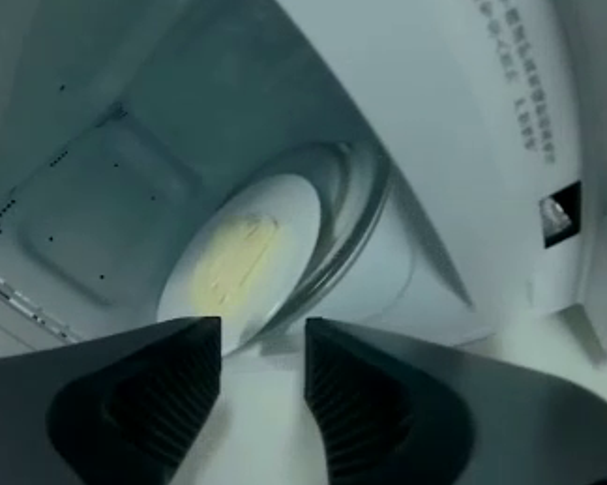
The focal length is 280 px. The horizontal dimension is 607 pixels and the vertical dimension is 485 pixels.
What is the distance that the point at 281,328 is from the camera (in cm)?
16.7

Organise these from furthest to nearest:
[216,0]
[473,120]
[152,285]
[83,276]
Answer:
[152,285] → [83,276] → [216,0] → [473,120]

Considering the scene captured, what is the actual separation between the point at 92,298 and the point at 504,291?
0.319 meters

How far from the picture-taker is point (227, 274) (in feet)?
0.652

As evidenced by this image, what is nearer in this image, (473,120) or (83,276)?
(473,120)

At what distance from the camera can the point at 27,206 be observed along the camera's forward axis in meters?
0.197

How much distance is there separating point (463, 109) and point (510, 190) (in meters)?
0.025

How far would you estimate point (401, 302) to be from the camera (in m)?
0.135

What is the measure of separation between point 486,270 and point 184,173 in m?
0.395

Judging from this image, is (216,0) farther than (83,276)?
No

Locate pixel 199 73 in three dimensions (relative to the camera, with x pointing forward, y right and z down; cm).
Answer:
(27.5, -11.8, -19.3)

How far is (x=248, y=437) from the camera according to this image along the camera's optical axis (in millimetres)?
190

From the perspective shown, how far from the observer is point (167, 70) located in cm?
27.0

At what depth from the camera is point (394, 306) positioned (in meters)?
0.137

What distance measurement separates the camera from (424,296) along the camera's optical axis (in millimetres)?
127

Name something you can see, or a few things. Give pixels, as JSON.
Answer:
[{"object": "turntable", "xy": [364, 191]}]

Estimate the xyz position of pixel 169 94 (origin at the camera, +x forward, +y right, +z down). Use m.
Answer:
(0.296, -0.165, -0.182)

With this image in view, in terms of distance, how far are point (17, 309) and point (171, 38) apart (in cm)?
31.8
